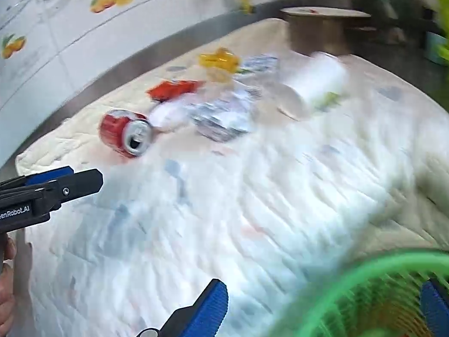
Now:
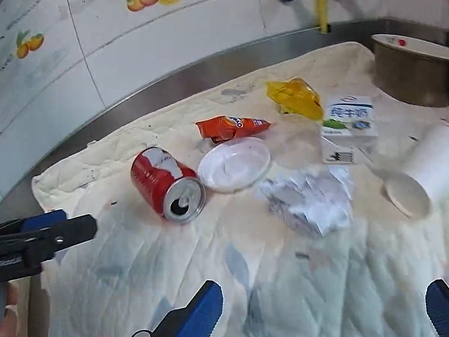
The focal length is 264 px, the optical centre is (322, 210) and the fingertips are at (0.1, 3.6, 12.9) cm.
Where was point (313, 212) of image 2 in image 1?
[219, 117]
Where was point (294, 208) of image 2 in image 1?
[206, 116]
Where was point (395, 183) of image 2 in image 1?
[282, 98]
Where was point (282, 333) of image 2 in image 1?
[199, 199]
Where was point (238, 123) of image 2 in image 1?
[177, 84]
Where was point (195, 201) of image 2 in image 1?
[147, 138]
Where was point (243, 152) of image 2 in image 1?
[181, 105]
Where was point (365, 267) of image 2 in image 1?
[260, 152]
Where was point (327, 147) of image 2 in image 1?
[239, 87]
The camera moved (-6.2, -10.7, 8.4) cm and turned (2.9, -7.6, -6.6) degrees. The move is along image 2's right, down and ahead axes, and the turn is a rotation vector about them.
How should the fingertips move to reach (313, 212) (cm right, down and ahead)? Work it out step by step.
In image 1: (219, 117)
Lens distortion: too large to triangulate
Depth by eye ≈ 21.5 cm
Right of the camera = (x - centre x) * depth / focal length = (313 - 322) * 21.5 / 264 = -0.7 cm
Down from the camera = (y - centre y) * depth / focal length = (212 - 210) * 21.5 / 264 = 0.2 cm
Offset = (right, down, depth) - fingertips = (-0.7, 0.2, 21.5) - (0.1, 3.6, 12.9) = (-0.8, -3.4, 8.6) cm
Would the fingertips close on that exact spot? no
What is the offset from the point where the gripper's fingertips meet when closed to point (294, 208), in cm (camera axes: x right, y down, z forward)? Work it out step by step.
In image 1: (206, 116)
Lens distortion: too large to triangulate
Depth by eye ≈ 21.5 cm
Right of the camera = (x - centre x) * depth / focal length = (294 - 322) * 21.5 / 264 = -2.3 cm
Down from the camera = (y - centre y) * depth / focal length = (208 - 210) * 21.5 / 264 = -0.2 cm
Offset = (right, down, depth) - fingertips = (-2.3, -0.2, 21.5) - (0.1, 3.6, 12.9) = (-2.4, -3.8, 8.6) cm
Would the fingertips close on that exact spot? no
